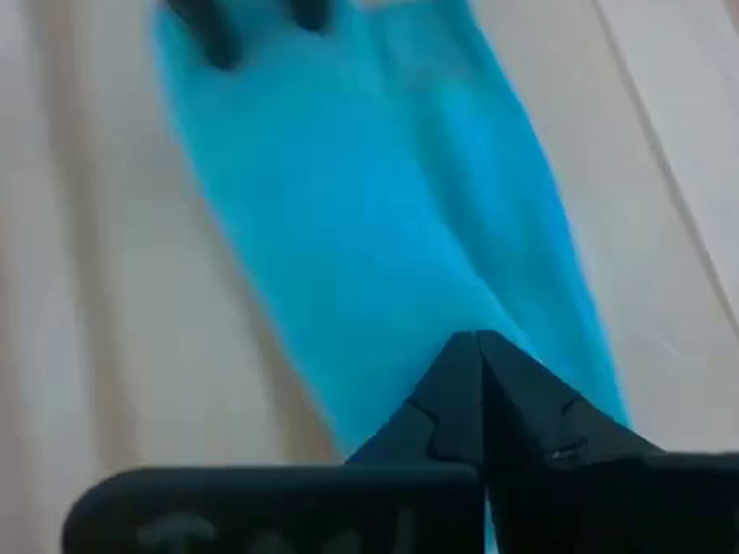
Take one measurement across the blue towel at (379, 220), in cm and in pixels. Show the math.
Real size ≈ 8.8 cm
Opposite edges: (253, 278), (538, 148)
Apparent size = √((538 - 253)² + (278 - 148)²) = 313 px
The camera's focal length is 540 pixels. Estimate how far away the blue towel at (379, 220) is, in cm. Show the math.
Distance from the camera = focal length · real size / apparent size = 540 · 8.8 / 313 = 15.2 cm
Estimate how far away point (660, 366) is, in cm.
14.8
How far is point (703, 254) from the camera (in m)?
0.16
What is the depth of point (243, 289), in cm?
14.5
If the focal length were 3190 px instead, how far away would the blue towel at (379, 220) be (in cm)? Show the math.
Distance from the camera = focal length · real size / apparent size = 3190 · 8.8 / 313 = 89.7 cm
